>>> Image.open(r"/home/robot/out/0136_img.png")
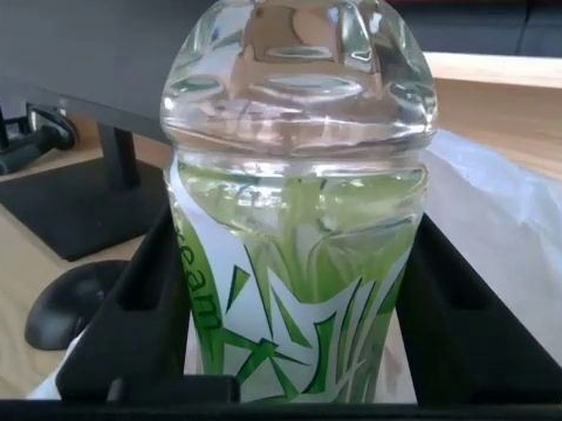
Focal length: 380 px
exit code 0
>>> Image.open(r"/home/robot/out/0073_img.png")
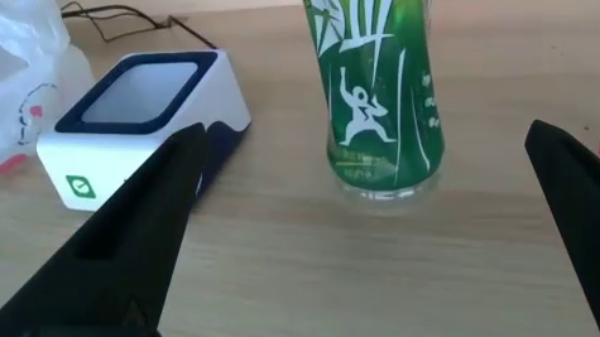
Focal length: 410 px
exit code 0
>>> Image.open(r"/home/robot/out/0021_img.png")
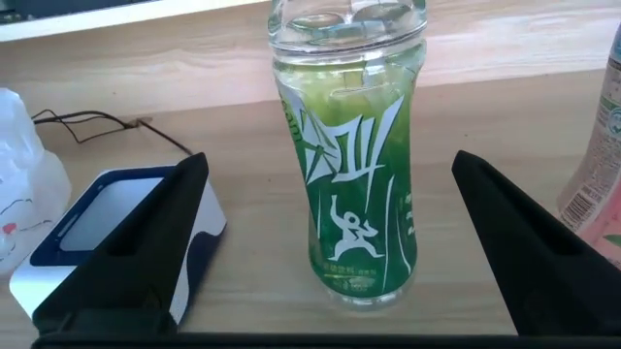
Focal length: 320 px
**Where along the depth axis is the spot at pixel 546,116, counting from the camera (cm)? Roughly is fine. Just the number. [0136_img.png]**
32

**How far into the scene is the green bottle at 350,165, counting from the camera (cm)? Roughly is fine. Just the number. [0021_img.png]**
14

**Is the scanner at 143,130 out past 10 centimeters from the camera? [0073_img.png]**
yes

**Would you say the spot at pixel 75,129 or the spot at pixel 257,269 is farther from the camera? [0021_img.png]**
spot at pixel 75,129

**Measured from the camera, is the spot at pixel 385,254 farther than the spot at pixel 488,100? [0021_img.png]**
no

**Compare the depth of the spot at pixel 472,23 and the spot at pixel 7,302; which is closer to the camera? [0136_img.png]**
spot at pixel 7,302

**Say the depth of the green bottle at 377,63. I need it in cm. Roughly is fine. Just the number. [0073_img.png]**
18

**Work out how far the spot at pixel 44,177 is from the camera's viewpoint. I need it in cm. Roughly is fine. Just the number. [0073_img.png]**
32

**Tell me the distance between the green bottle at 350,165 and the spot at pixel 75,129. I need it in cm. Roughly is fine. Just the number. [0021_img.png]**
58

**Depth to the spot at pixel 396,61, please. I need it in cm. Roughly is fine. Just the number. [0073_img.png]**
18

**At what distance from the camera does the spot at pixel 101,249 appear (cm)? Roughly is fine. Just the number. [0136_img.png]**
30

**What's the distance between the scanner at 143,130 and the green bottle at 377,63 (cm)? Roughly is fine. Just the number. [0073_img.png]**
14

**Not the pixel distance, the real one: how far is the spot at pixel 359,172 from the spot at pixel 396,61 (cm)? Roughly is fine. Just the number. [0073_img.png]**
6

